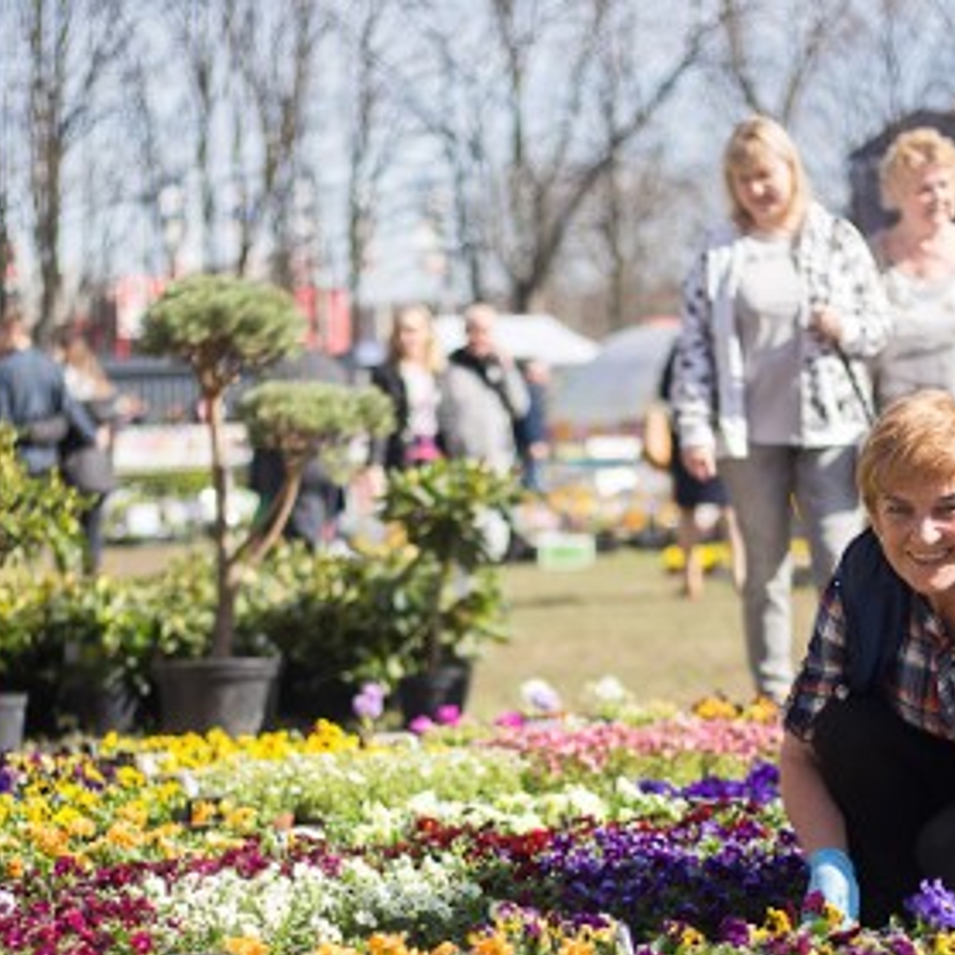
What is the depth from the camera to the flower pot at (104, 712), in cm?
1285.2
